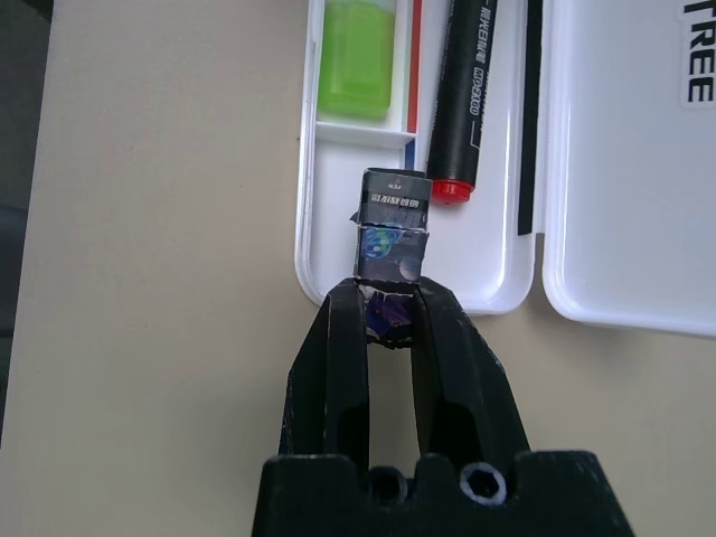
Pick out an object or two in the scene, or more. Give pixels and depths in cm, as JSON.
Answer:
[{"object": "tiny dark-grey block", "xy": [392, 229], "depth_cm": 11.1}]

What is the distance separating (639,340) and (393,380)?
11.6 centimetres

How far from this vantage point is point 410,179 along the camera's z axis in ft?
0.37

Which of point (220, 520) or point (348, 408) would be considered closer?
point (348, 408)

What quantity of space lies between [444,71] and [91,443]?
0.607ft

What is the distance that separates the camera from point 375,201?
11.1 centimetres

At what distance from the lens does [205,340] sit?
162mm

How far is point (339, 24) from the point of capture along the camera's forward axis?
149 millimetres

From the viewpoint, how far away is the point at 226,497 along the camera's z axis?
0.538 feet

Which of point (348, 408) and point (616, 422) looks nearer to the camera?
point (348, 408)

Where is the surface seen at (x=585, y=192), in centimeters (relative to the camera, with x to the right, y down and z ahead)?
(8.5, -2.8, 16.0)

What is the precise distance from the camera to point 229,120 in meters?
0.16

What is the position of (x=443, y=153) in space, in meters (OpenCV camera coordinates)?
(0.032, -0.041, 0.156)

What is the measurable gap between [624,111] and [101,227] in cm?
18.6

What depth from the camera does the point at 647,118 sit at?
14.2cm

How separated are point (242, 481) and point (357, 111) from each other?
144mm

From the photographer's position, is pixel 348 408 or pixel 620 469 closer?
pixel 348 408

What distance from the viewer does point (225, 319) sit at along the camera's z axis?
0.537ft
